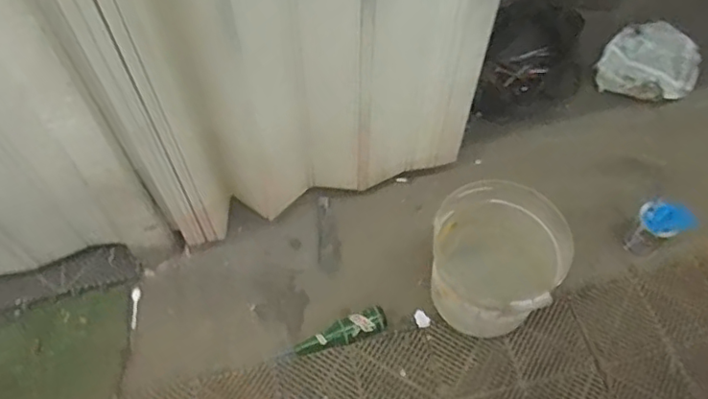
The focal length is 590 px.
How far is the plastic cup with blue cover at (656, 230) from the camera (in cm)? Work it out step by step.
Edge pixels: (623, 247), (690, 209)
Real size ~ 21.3 cm
Size in the image = sqrt((690 - 623)**2 + (247 - 209)**2) = 77 px
Depth = focal length * real size / size in the image = 590 * 21.3 / 77 = 163.2 cm
